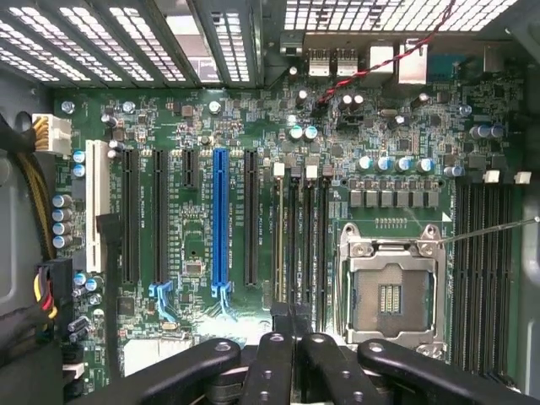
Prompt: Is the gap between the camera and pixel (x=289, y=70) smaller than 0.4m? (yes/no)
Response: Yes

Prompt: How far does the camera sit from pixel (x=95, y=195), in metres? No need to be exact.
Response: 0.21m

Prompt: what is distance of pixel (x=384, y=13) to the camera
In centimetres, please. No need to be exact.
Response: 17cm

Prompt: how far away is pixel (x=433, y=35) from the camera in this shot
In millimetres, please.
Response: 186mm

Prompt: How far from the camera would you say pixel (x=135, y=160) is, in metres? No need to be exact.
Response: 0.22m

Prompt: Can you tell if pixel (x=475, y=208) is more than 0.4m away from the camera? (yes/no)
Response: No

